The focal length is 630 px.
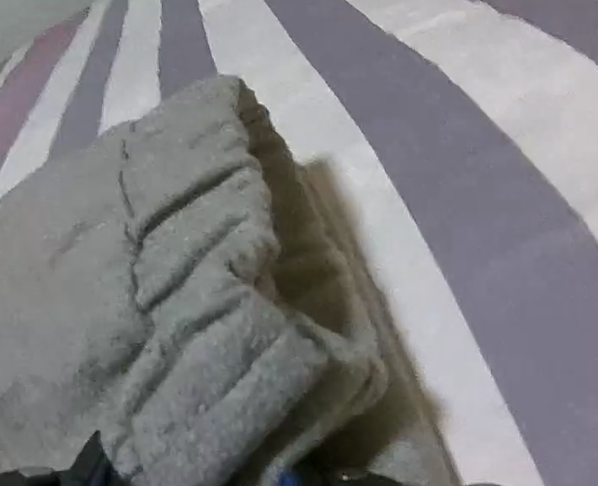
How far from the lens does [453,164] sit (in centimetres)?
21.7

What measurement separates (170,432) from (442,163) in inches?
5.84

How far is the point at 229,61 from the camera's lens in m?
0.400

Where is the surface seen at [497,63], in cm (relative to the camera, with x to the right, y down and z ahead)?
(8.8, -7.9, 25.8)

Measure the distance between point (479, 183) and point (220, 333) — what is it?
0.123 meters

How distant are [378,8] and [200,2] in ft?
0.907

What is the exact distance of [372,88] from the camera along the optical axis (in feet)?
0.935

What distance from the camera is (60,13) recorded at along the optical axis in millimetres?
1765

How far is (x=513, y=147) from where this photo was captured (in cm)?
21.1

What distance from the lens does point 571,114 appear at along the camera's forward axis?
0.212m

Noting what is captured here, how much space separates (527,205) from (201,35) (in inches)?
14.52

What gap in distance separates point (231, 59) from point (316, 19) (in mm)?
63

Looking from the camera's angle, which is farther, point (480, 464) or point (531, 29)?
point (531, 29)

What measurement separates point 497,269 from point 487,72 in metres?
0.119

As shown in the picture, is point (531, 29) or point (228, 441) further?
point (531, 29)

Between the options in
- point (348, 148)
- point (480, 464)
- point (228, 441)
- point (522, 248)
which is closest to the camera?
point (228, 441)

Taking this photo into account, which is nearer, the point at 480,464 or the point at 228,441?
the point at 228,441

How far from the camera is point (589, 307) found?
0.149m

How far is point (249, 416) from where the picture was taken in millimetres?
113

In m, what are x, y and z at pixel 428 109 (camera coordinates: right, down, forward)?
(0.054, -0.055, 0.252)

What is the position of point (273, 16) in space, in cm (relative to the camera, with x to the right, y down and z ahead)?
(-1.5, -16.7, 44.2)

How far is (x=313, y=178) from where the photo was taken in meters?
0.247

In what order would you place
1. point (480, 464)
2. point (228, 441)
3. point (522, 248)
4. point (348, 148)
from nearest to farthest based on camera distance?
point (228, 441) < point (480, 464) < point (522, 248) < point (348, 148)
